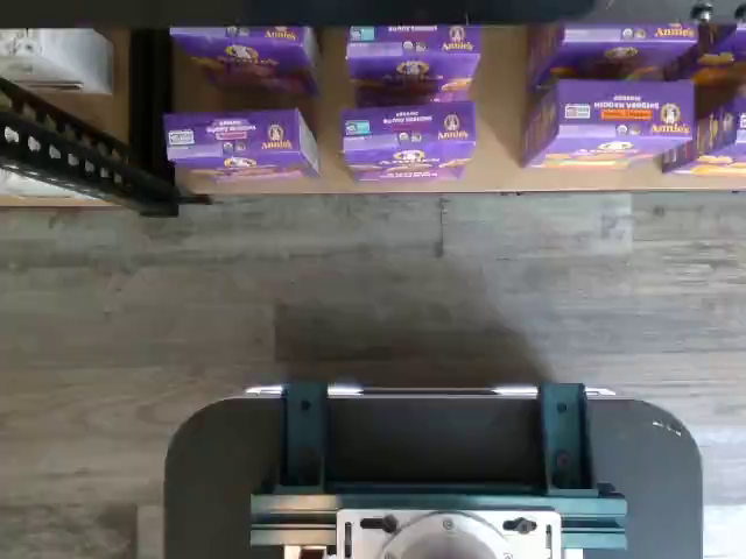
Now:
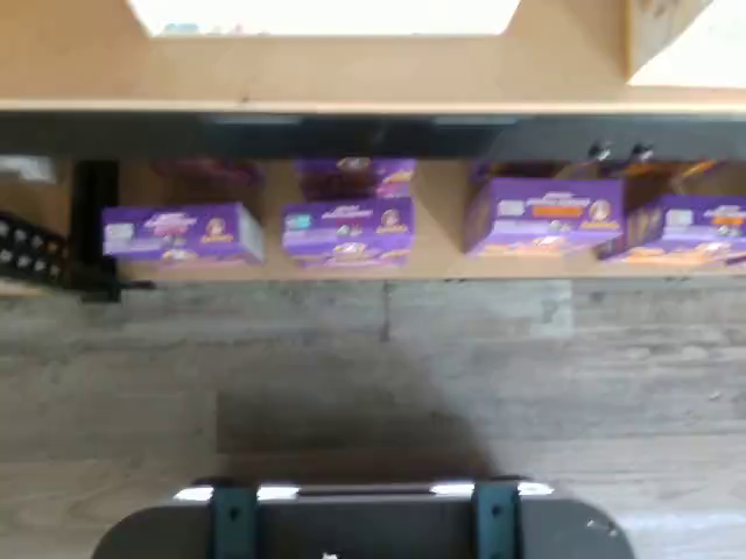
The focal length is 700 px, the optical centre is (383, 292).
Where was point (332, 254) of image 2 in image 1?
[391, 163]
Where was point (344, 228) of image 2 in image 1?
[404, 134]
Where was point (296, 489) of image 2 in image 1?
[361, 389]
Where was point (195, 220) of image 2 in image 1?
[254, 127]
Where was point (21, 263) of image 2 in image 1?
[87, 170]
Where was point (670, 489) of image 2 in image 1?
[727, 404]
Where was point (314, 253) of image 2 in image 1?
[372, 161]
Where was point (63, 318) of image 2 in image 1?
[125, 231]
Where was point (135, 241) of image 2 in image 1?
[197, 147]
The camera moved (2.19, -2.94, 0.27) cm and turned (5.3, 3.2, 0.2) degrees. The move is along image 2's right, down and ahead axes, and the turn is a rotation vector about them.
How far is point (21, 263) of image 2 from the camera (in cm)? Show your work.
Same point in image 1: (87, 170)
Lens distortion: small
Without the rotation = (87, 170) rotated by (-5.3, -3.2, -0.2) degrees = (43, 235)
Parallax in y = 235 - 263 = -28 px
Pixels from centre = 235 - 292 = -57 px
Depth = (focal length * move down - pixels from centre * move ahead) / parallax = (700 * (-2.94) - (-57) * 0.27) / (-28) = (-2058 - (-15.39)) / (-28) = -2042.61 / (-28) = 73.0 cm
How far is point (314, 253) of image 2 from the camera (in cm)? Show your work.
Same point in image 1: (372, 161)
Lens distortion: small
Without the rotation = (372, 161) rotated by (-5.3, -3.2, -0.2) degrees = (333, 227)
Parallax in y = 227 - 253 = -26 px
Pixels from centre = 227 - 292 = -65 px
Depth = (focal length * move down - pixels from centre * move ahead) / parallax = (700 * (-2.94) - (-65) * 0.27) / (-26) = (-2058 - (-17.55)) / (-26) = -2040.45 / (-26) = 78.5 cm
